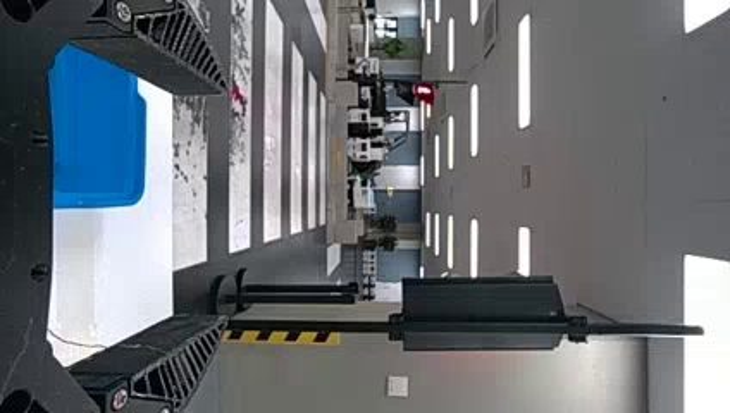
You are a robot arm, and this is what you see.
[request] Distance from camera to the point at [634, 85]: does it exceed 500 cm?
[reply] no
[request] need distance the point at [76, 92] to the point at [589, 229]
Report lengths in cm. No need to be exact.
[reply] 331
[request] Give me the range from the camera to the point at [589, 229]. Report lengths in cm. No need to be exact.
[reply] 294
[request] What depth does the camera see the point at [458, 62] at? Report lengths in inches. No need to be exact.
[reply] 303
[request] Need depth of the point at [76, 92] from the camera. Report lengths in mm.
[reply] 376
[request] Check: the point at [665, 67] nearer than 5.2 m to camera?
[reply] yes
